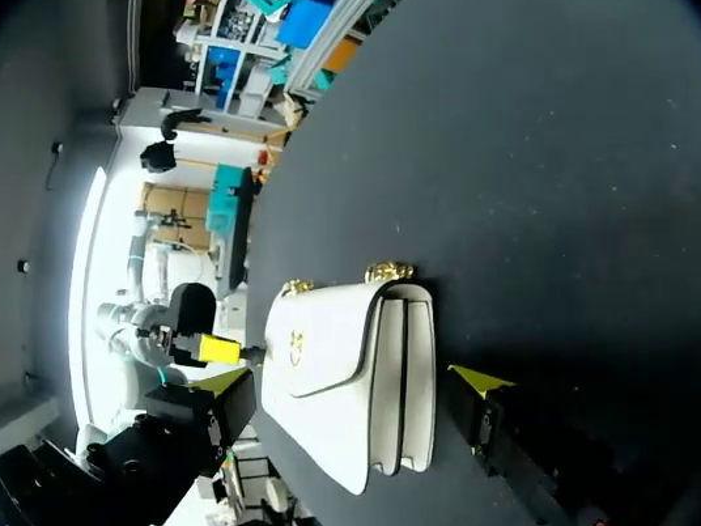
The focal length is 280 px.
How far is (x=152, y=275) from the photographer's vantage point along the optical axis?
2.024 m

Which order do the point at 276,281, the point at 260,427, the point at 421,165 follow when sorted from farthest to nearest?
the point at 260,427, the point at 276,281, the point at 421,165

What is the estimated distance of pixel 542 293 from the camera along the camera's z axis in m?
0.110

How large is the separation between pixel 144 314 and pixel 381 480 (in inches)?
14.82

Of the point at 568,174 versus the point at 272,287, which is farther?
the point at 272,287

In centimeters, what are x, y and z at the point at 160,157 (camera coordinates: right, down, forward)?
(-210.7, -117.8, 237.6)

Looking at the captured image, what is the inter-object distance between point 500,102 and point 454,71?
0.060 meters

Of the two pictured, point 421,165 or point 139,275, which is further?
point 139,275

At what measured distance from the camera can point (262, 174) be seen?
10.628ft

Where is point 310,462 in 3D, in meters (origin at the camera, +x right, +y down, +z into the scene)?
(-0.054, 0.272, 0.304)

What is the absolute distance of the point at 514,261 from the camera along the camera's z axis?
12.6 cm

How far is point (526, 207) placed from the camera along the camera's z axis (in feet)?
0.397

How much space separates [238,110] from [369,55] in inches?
135.65

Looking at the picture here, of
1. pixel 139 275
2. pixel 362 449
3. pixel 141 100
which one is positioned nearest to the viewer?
pixel 362 449

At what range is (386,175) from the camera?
236 millimetres

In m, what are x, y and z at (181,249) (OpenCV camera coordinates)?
(-1.444, -0.122, 2.045)

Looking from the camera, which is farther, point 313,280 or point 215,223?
point 215,223

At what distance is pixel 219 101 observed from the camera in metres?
2.823

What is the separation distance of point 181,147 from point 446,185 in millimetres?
3817

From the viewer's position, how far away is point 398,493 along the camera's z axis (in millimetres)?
163

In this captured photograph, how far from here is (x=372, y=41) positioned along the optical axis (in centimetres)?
29.1

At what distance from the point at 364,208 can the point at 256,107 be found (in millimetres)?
3476

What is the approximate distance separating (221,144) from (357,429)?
373.6 centimetres
